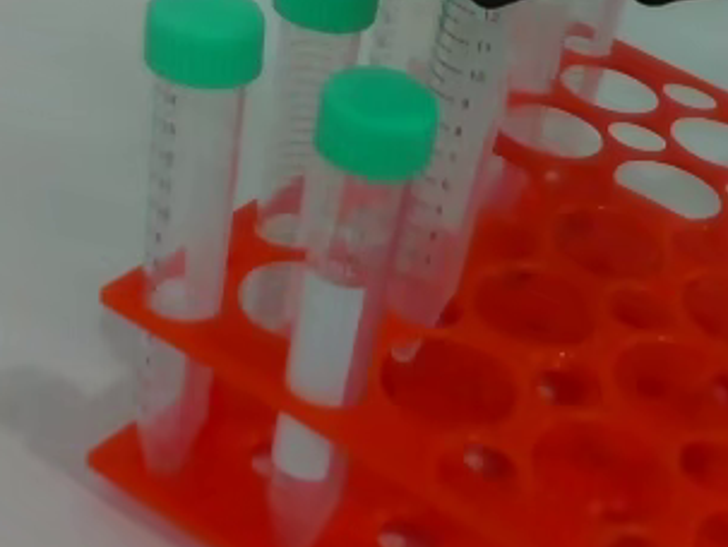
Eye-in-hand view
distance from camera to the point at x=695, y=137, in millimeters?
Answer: 414 mm
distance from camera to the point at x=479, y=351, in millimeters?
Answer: 284 mm
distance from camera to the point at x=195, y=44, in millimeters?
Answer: 232 mm
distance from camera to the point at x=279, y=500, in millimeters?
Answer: 273 mm
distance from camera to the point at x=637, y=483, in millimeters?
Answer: 265 mm
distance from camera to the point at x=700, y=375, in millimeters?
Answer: 292 mm
